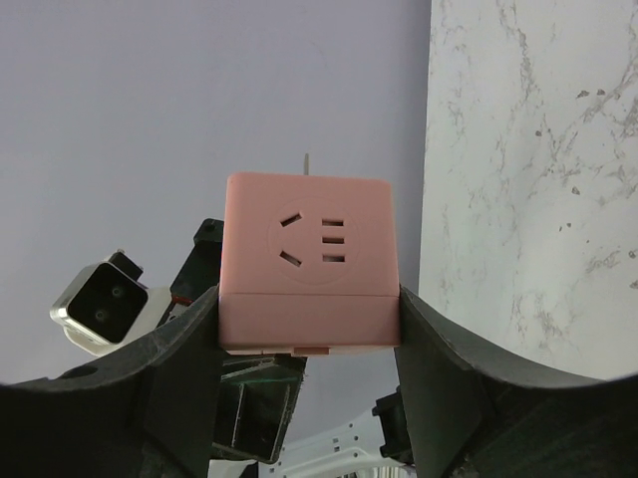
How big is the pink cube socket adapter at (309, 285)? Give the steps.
True span: about 6.3 cm
Edges: (309, 176), (309, 355)
Apparent span = 355 - 176 = 179 px
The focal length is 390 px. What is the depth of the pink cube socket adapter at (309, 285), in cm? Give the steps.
Depth = focal length * true span / apparent span = 390 * 6.3 / 179 = 13.7 cm
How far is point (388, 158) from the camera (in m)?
0.760
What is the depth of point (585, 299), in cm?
36.6
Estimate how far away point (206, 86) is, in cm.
69.0
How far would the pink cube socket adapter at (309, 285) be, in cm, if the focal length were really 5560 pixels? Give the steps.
Depth = focal length * true span / apparent span = 5560 * 6.3 / 179 = 195.7 cm
